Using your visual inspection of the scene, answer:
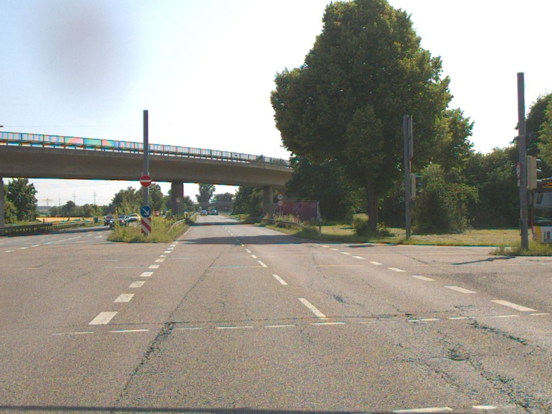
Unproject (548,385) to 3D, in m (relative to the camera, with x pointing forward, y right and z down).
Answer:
(7.61, 2.45, 1.53)

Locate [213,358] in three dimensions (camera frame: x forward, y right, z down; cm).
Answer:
(879, -66, 153)

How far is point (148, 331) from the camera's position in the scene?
1072cm

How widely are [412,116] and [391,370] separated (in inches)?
1741

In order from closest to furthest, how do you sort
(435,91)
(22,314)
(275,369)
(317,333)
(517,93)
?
1. (275,369)
2. (317,333)
3. (22,314)
4. (517,93)
5. (435,91)

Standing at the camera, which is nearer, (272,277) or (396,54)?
(272,277)

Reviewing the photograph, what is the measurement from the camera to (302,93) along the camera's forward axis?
172 ft

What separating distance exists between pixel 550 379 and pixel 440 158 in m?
44.7

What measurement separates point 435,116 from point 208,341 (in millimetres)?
42704

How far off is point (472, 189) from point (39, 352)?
192 feet

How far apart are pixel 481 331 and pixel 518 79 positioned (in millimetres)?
22139

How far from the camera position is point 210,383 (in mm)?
7532

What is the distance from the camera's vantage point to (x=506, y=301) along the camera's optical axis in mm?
14519

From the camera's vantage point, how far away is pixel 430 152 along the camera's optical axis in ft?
165

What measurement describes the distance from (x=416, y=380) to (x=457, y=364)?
44.4 inches

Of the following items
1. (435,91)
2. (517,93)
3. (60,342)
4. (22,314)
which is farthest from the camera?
(435,91)

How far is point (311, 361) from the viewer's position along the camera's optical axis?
8.72 m

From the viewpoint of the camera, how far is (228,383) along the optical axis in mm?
7484

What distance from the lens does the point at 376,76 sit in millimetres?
51851

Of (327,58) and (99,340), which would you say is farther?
(327,58)

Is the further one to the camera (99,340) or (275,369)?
(99,340)

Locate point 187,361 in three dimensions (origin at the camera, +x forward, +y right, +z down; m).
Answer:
(8.48, -0.91, 1.52)

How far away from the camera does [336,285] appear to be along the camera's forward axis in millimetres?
17858
